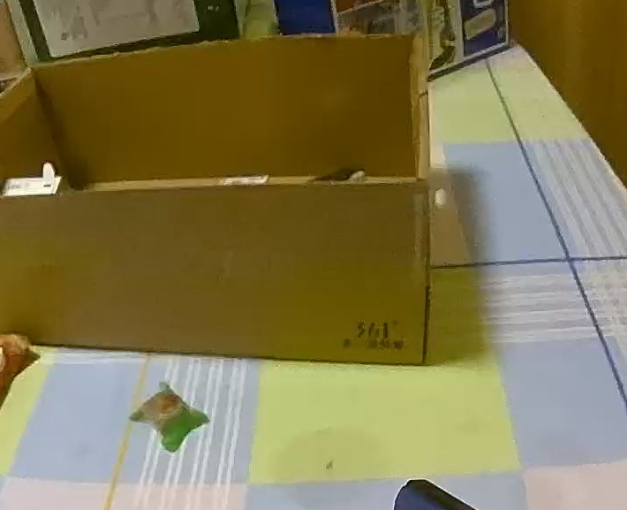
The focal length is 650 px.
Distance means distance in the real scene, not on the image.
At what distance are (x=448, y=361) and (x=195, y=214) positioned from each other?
179 mm

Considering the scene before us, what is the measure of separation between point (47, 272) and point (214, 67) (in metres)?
0.226

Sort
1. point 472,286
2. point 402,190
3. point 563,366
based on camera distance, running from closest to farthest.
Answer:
point 402,190
point 563,366
point 472,286

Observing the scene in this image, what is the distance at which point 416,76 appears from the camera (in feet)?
1.428

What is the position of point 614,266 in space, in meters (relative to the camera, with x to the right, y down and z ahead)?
(0.226, 0.003, 0.459)

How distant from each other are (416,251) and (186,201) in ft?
0.403

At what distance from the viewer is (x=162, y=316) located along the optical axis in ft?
1.319

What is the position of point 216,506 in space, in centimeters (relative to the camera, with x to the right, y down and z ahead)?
(-4.9, 13.3, 33.1)

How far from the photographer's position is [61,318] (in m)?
0.419

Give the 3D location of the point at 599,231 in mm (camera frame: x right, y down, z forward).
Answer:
(229, -23, 492)

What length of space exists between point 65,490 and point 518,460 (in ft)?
0.839

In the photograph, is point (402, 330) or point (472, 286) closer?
point (402, 330)

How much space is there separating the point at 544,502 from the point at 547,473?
19 millimetres

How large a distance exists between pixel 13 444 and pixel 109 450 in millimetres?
67

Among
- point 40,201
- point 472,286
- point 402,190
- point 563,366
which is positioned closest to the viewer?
point 402,190

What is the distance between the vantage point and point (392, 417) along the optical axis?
0.372 m

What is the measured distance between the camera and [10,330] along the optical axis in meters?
0.437

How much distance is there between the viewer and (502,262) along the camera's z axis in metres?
0.473

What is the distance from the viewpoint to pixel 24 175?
1.741 ft

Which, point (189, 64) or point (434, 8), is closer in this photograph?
point (189, 64)

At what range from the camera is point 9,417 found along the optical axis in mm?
389

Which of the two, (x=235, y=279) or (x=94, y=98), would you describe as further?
(x=94, y=98)

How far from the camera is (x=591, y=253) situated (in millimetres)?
473
